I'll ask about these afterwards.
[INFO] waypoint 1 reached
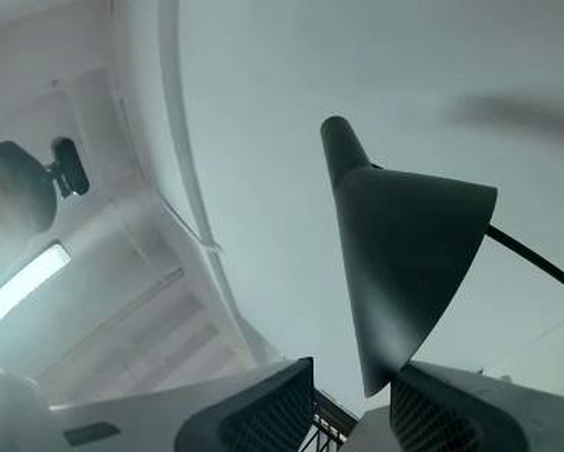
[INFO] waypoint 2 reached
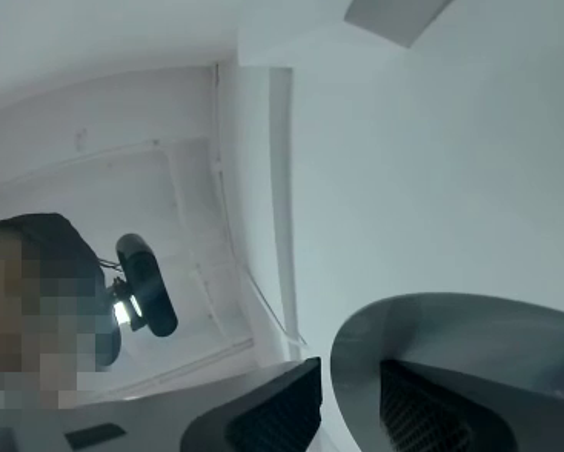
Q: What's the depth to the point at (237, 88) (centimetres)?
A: 97.1 cm
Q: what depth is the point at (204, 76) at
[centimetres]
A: 127.9 cm
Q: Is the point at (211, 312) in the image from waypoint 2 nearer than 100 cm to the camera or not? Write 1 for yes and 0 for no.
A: 0
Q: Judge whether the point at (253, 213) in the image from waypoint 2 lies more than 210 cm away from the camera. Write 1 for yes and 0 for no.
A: 0
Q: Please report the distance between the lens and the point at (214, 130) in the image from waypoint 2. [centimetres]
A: 143.0 cm
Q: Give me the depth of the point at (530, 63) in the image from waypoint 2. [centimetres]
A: 13.1 cm
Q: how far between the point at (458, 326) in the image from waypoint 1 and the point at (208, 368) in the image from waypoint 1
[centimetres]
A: 475.0 cm
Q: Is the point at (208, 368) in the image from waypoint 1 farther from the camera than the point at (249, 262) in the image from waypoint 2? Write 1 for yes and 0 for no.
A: 1
